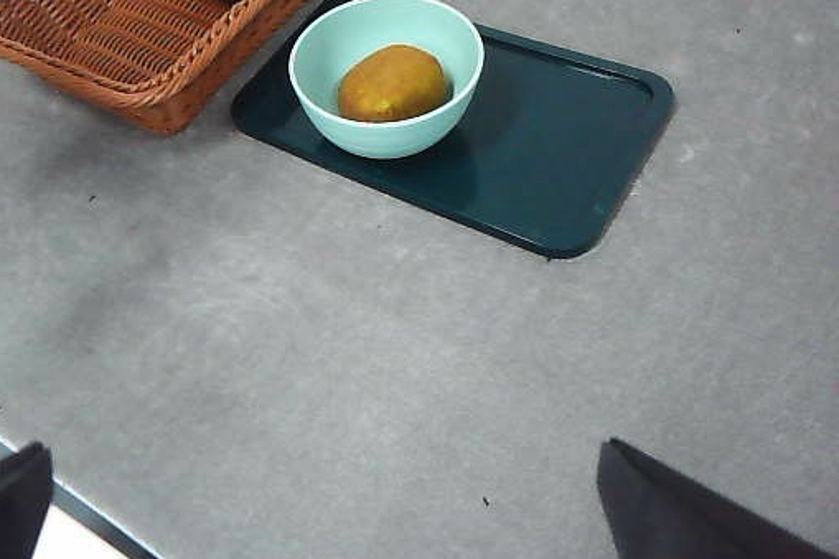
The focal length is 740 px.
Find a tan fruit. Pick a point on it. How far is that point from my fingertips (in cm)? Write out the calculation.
Where the fingertips would meet: at (330, 465), depth ≈ 12.3 cm
Tan fruit: at (394, 83), depth ≈ 46.2 cm
Forward = object depth - fingertip depth = 46.2 - 12.3 = 33.9 cm
Right of the fingertips ≈ 4.2 cm
Down from the fingertips ≈ -15.6 cm
Distance = √(forward² + right² + down²) = √(33.9² + 4.2² + (-15.6)²) = 37.6 cm
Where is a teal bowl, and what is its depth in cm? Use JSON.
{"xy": [365, 126], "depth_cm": 44.0}
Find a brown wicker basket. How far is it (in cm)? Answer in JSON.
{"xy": [112, 17], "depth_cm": 59.4}
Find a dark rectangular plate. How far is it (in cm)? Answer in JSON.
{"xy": [559, 139], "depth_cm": 47.8}
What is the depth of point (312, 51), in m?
0.48
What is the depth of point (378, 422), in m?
0.39
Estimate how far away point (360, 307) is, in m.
0.43
